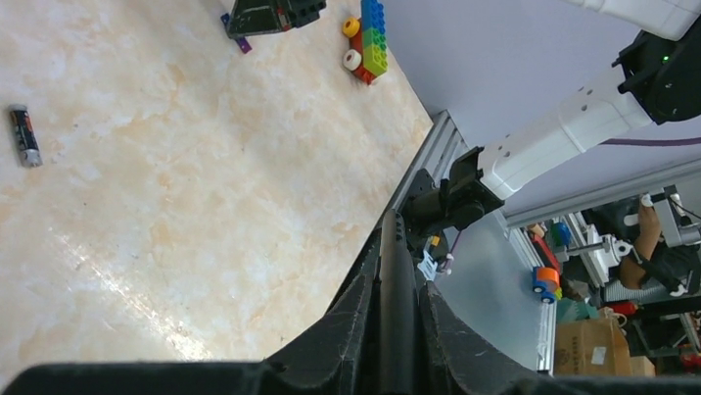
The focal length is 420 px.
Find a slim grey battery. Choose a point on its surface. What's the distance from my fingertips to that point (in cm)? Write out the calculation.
Where the fingertips would meet: at (394, 290), depth ≈ 14.9 cm
Slim grey battery: at (23, 127), depth ≈ 28.5 cm
Ahead = object depth - fingertip depth = 28.5 - 14.9 = 13.6 cm
Right of the fingertips ≈ -25.3 cm
Down from the fingertips ≈ -9.2 cm
Straight-line distance = √(ahead² + right² + down²) = √(13.6² + (-25.3)² + (-9.2)²) = 30.2 cm
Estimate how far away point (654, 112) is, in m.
0.41
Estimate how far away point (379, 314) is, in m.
0.11
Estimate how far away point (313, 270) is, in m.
0.48
